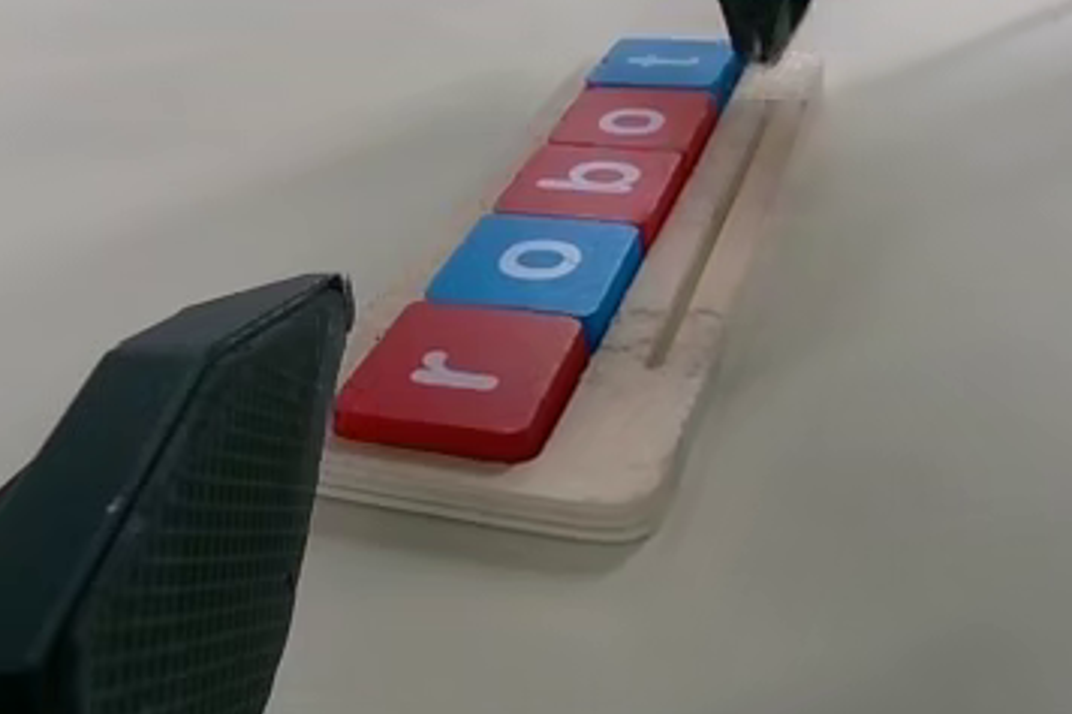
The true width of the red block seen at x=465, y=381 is 3.5 centimeters.
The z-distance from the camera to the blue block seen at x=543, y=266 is 21.9 centimeters.
